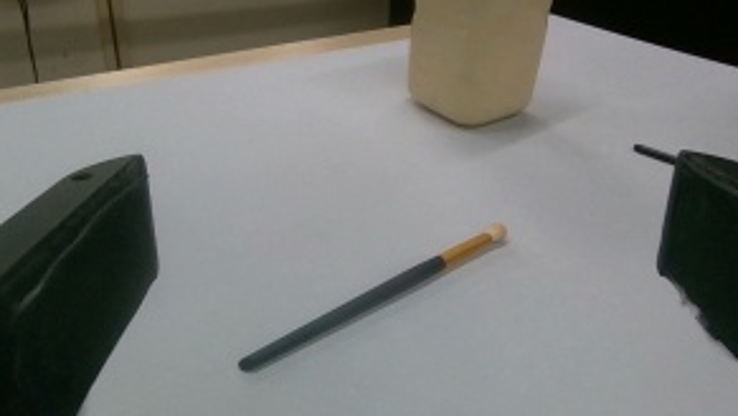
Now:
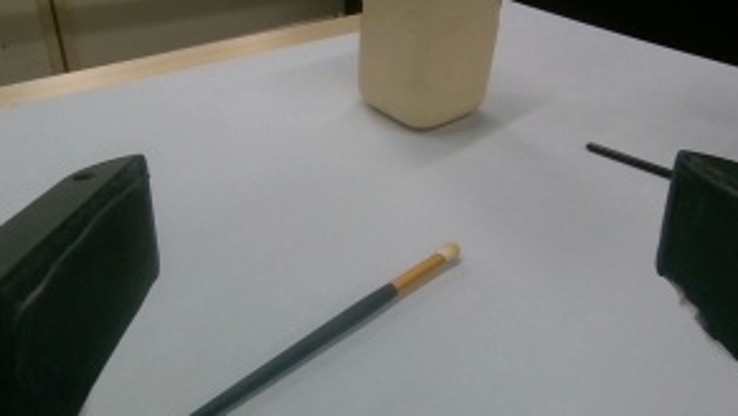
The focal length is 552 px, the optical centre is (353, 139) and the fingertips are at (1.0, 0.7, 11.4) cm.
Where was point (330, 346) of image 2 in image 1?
[381, 307]
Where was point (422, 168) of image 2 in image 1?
[468, 161]
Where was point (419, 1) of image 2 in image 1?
out of view
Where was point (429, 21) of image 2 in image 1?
[481, 18]
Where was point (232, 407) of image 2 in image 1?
[289, 351]
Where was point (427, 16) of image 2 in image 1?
[479, 13]
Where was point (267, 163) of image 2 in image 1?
[317, 150]
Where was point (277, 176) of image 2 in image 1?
[327, 161]
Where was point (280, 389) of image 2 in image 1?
[334, 340]
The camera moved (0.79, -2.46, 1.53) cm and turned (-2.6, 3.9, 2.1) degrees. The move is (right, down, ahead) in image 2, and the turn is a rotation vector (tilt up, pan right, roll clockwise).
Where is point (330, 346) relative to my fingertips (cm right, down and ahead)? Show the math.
Match in image 1: (381, 307)
Lens distortion: small
Corrected for the turn = (381, 307) rotated by (2.6, -3.9, -2.1) degrees = (349, 279)
Shift in y = 279 - 346 = -67 px
Pixels from centre = 279 - 139 = 140 px
Depth = (focal length × move down - pixels from centre × move ahead) / shift = (552 × (-2.46) - 140 × 1.53) / (-67) = (-1357.92 - 214.2) / (-67) = -1572.12 / (-67) = 23.5 cm
Right of the camera = (x - centre x) × depth / focal length = (330 - 353) × 23.5 / 552 = -1.0 cm
Down from the camera = (y - centre y) × depth / focal length = (346 - 139) × 23.5 / 552 = 8.8 cm
Offset = (right, down, depth) - fingertips = (-1.0, 8.8, 23.5) - (1.0, 0.7, 11.4) = (-2.0, 8.1, 12.1) cm
Between the fingers? no
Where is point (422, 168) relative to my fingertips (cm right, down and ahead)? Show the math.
Match in image 1: (468, 161)
Lens distortion: small
Corrected for the turn = (468, 161) rotated by (2.6, -3.9, -2.1) degrees = (429, 132)
Shift in y = 132 - 168 = -36 px
Pixels from centre = 132 - 139 = -7 px
Depth = (focal length × move down - pixels from centre × move ahead) / shift = (552 × (-2.46) - (-7) × 1.53) / (-36) = (-1357.92 - (-10.71)) / (-36) = -1347.21 / (-36) = 37.4 cm
Right of the camera = (x - centre x) × depth / focal length = (422 - 353) × 37.4 / 552 = 4.7 cm
Down from the camera = (y - centre y) × depth / focal length = (168 - 139) × 37.4 / 552 = 2.0 cm
Offset = (right, down, depth) - fingertips = (4.7, 2.0, 37.4) - (1.0, 0.7, 11.4) = (3.7, 1.3, 26.0) cm
Between the fingers? no
